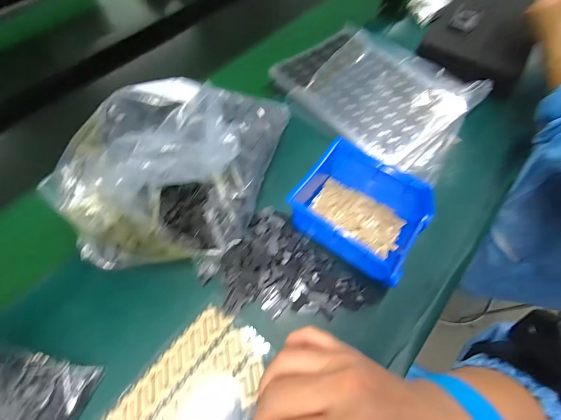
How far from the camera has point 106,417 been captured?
254mm

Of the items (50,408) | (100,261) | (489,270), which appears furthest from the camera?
(489,270)

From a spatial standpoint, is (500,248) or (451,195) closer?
(451,195)

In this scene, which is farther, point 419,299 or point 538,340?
point 419,299

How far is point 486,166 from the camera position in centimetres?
39.9

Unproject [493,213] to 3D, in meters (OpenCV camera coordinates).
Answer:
(0.279, 0.004, 0.355)

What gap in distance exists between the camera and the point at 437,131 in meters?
0.40

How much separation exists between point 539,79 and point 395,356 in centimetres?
41.4

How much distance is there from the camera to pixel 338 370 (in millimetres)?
153

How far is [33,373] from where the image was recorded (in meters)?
0.25

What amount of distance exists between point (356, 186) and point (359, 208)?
0.112 ft

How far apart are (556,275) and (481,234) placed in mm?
455

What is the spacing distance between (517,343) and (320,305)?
0.525 feet

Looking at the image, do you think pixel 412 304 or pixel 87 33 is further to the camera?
pixel 87 33

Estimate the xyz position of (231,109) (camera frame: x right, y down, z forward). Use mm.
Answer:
(-56, -116, 313)

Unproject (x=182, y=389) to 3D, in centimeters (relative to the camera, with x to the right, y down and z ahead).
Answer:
(-9.4, 17.4, 26.3)

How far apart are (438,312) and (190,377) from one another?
0.867 feet

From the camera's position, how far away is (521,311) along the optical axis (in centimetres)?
68.0

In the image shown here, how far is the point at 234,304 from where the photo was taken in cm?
29.5

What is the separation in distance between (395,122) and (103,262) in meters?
0.42

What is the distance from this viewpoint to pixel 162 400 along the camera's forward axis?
0.853 feet

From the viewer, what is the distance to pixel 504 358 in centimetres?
19.9

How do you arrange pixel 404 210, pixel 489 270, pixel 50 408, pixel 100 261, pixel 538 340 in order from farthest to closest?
pixel 489 270, pixel 404 210, pixel 100 261, pixel 50 408, pixel 538 340
